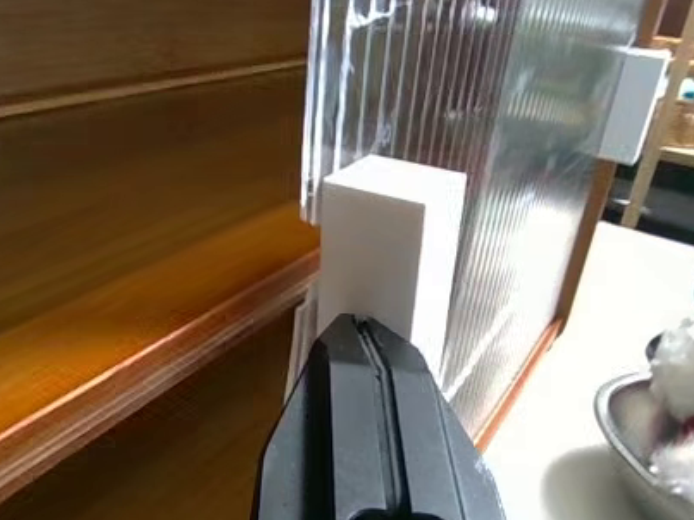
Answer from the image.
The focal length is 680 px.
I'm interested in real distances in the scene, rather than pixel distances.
* **distance the spot at pixel (26,410) to the spot at pixel (405,436):** 9.4 cm
* **distance from the spot at pixel (374,355) to the spot at pixel (136,81):** 25.8 cm
* **the spot at pixel (644,71) depth from viewpoint:** 34.7 cm
* **straight-line distance the spot at pixel (644,71) to the spot at pixel (124,100):** 25.3 cm
* **lens-to-spot at pixel (26,410) distance:** 13.5 cm
